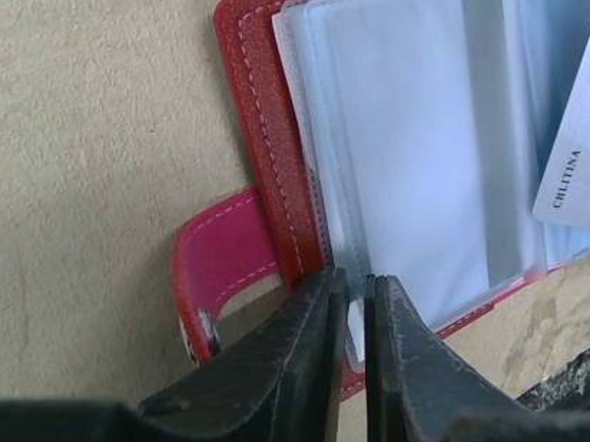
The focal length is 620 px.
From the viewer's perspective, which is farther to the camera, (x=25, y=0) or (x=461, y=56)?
(x=461, y=56)

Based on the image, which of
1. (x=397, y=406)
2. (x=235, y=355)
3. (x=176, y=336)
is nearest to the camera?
(x=397, y=406)

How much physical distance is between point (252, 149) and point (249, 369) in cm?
5.6

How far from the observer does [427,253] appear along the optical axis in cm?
15.9

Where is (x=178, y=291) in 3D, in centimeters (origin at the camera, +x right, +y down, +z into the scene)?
(-2.3, 1.4, 13.3)

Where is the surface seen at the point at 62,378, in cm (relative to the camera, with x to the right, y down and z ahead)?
(-4.6, 3.2, 13.4)

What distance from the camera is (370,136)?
142 millimetres

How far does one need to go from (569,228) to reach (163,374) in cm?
12.1

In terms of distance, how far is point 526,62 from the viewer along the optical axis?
0.506ft

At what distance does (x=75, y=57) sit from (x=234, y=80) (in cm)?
2.9

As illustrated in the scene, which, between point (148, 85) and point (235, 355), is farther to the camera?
point (148, 85)

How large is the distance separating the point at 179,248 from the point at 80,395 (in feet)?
0.120

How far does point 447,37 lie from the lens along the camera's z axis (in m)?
0.143

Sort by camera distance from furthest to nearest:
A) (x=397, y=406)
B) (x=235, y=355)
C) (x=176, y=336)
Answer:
(x=176, y=336) > (x=235, y=355) > (x=397, y=406)

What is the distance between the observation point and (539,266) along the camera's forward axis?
0.583ft

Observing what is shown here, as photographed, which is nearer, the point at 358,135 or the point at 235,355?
the point at 235,355

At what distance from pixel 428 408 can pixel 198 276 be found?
0.244 feet

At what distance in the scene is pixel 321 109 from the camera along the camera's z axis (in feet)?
0.439

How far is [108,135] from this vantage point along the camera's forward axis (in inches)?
4.93

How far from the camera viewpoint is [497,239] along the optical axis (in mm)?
168

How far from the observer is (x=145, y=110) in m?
0.127

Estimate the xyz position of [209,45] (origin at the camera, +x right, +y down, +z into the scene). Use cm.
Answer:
(-1.7, -3.6, 12.8)

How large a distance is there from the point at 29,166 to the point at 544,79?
125 millimetres
